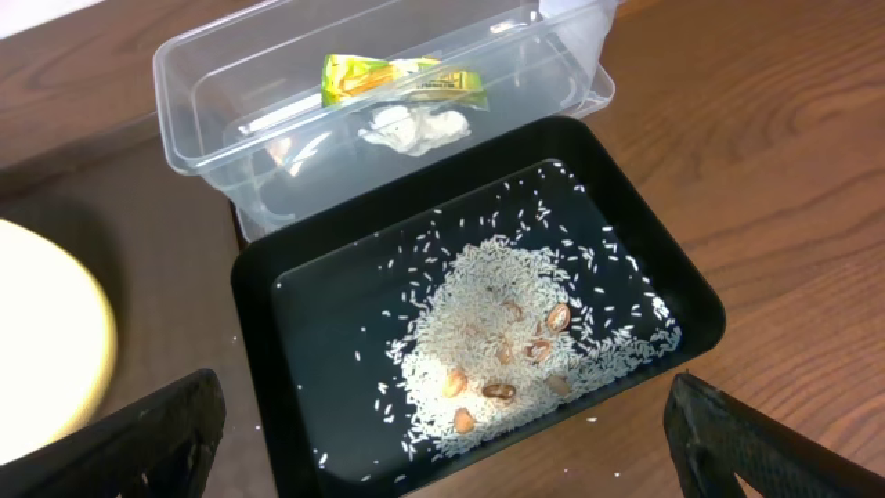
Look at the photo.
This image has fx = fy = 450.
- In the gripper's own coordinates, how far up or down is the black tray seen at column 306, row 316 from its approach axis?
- down: 10.6 cm
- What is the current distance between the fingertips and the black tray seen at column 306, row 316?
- 24.4 cm
